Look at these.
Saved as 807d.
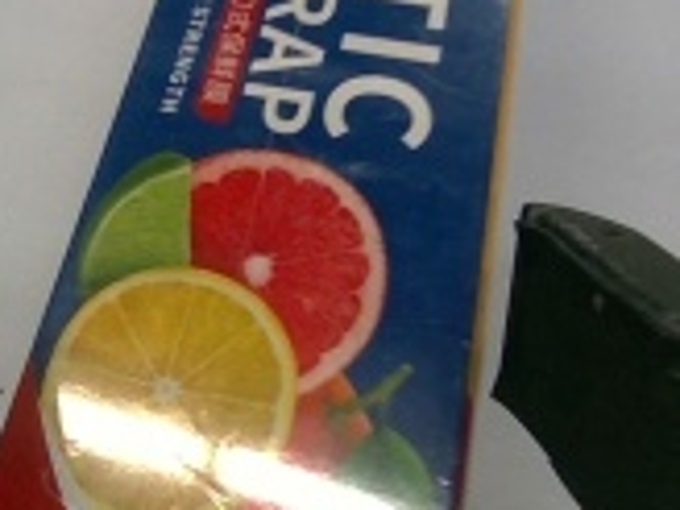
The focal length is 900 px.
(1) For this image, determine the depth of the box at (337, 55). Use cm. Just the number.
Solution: 12.6
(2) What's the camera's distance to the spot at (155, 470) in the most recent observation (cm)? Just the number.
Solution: 9.7
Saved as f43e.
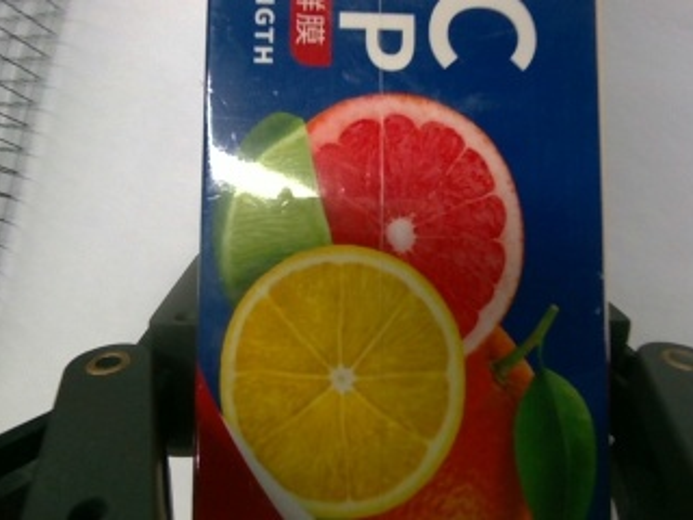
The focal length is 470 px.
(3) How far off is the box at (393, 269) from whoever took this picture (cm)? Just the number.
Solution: 6.8
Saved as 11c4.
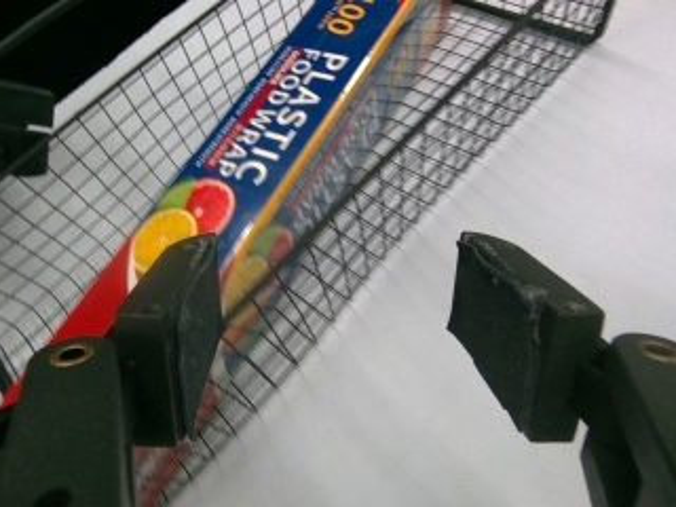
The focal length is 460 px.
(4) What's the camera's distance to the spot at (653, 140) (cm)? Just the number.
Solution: 23.4
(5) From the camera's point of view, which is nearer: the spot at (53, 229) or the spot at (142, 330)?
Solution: spot at (142, 330)
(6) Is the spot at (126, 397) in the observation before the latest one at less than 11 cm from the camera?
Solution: yes
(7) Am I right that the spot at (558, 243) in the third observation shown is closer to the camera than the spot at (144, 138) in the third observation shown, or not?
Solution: yes
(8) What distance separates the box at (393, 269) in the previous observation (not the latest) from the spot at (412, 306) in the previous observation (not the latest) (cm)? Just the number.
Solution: 0.6
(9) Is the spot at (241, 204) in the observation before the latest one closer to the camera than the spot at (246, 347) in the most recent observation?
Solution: yes
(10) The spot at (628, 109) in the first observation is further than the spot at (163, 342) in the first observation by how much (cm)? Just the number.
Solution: 9.1
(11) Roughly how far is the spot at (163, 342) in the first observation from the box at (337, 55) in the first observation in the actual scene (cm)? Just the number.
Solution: 4.8
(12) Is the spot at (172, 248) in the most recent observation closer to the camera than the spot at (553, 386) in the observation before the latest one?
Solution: no
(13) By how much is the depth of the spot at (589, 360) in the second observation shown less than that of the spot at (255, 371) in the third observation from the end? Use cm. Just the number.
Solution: 3.5
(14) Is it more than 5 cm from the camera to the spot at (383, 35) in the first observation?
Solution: yes
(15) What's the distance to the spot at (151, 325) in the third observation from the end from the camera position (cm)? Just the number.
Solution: 10.5
